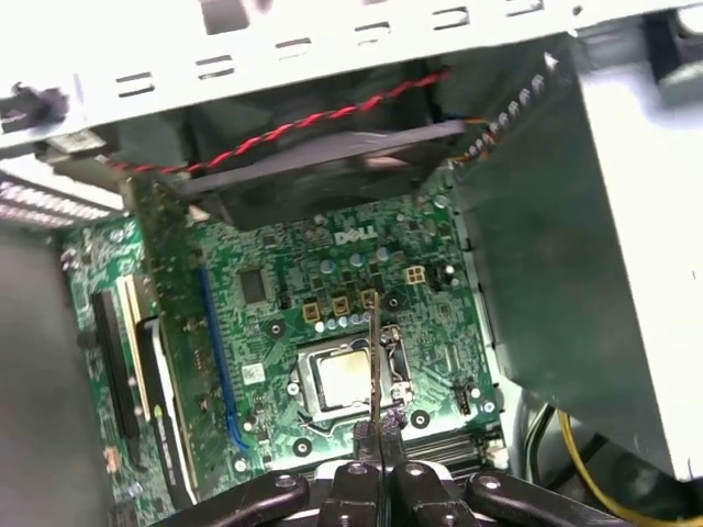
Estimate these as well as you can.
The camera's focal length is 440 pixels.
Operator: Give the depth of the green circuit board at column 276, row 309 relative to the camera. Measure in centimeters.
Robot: About 27.3 cm
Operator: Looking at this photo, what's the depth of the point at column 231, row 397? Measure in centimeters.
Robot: About 26.3 cm
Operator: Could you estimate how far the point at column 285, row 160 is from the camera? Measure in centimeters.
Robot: About 13.1 cm
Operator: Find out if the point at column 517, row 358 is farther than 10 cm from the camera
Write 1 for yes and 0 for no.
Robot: 1
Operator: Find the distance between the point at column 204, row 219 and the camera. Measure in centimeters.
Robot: About 27.2 cm
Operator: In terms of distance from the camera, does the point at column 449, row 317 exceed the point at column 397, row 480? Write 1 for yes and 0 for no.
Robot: 1
